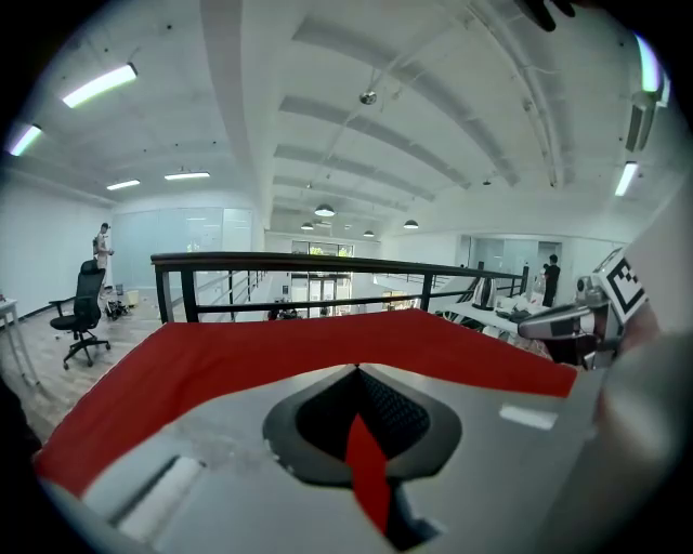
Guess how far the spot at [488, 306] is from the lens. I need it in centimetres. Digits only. 85.0
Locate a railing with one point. [270, 261]
